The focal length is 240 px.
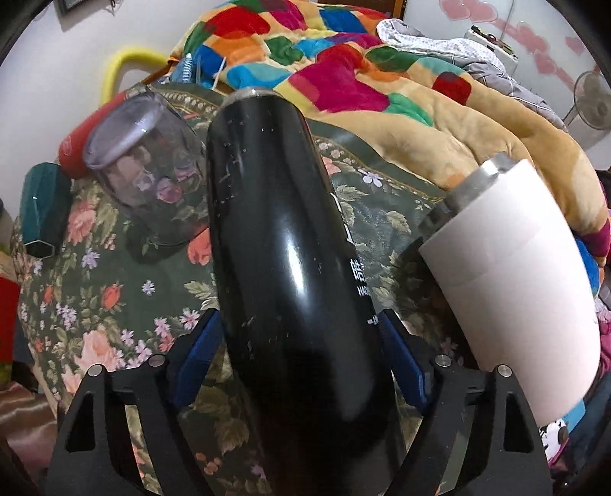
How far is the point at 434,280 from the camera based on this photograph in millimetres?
129

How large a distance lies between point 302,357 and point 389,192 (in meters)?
0.126

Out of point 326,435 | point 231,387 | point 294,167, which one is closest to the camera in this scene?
point 326,435

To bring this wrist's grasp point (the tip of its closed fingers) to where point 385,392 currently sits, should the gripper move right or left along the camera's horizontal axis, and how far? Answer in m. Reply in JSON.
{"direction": "right", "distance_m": 0.032}

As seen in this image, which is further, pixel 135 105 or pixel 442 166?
pixel 442 166

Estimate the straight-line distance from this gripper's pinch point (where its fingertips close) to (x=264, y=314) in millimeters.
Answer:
57

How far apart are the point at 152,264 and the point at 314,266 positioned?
12.3cm

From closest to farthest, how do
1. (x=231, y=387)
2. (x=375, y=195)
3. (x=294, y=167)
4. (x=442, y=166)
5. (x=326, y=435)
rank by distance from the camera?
(x=326, y=435), (x=294, y=167), (x=231, y=387), (x=375, y=195), (x=442, y=166)

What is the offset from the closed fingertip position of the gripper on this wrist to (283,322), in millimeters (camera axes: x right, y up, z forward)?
(-6, 14, -55)

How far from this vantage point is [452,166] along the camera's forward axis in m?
0.275

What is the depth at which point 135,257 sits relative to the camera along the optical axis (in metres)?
0.144

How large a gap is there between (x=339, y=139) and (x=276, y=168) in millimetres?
226

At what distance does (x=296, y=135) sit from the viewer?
3.97 inches

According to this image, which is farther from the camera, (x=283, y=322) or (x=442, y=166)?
(x=442, y=166)

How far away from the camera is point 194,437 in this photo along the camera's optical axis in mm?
103

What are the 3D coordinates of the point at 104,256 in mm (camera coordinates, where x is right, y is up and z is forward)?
(-159, -4, 146)

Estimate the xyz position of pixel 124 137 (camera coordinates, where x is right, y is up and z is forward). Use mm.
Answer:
(-79, 53, 77)

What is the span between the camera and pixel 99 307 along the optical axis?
13.2cm

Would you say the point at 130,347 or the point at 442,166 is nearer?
the point at 130,347

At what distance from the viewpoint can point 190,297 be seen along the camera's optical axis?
0.436 ft

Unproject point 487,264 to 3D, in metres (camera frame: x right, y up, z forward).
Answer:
(0.074, -0.005, 0.071)

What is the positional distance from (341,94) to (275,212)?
1.112 ft

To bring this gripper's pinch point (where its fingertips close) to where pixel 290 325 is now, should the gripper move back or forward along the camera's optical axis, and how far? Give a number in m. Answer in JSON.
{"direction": "back", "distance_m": 0.055}

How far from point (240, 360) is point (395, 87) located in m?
0.478

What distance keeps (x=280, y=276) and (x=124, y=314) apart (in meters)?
0.133

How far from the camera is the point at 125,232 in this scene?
0.152 metres

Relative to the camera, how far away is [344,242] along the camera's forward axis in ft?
0.297
